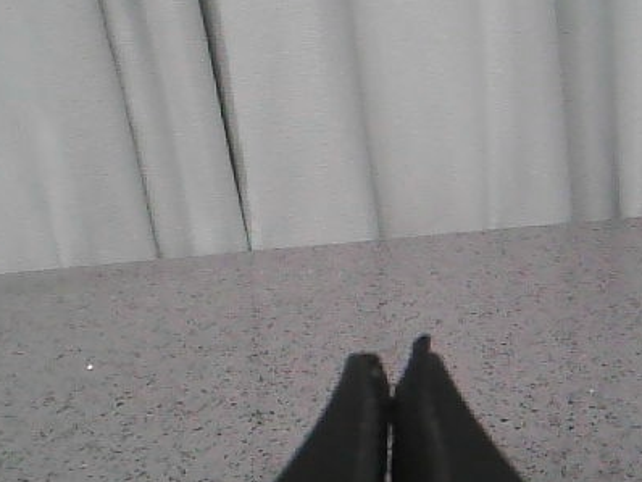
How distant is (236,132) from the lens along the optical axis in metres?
0.618

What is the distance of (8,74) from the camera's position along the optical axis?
23.83 inches

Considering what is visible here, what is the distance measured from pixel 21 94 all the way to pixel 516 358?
409 millimetres

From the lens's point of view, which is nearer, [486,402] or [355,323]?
[486,402]

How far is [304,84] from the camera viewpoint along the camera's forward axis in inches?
23.41

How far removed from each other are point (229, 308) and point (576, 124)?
0.307m

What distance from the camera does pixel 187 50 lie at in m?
0.586

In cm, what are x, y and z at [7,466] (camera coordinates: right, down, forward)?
(-14.7, 10.6, 40.5)

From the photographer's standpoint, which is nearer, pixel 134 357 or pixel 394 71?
pixel 134 357

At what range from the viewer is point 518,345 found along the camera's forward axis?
0.453 m

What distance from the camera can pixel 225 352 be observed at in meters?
0.490

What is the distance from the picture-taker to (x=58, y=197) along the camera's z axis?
0.633 meters

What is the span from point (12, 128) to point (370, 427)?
23.20 inches

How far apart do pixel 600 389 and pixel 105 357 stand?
0.947ft

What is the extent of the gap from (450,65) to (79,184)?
29.9cm

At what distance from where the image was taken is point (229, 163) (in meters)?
0.628

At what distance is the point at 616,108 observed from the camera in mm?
602

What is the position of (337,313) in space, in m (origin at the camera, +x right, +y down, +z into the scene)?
(0.011, 0.047, 0.519)

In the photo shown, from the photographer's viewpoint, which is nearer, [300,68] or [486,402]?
[486,402]

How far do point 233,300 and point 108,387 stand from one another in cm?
11.6

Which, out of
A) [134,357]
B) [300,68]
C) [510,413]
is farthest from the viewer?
[300,68]

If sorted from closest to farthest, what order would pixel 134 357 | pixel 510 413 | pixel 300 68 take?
pixel 510 413 → pixel 134 357 → pixel 300 68

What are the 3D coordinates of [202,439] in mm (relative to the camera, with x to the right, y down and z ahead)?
(-57, 96, 404)
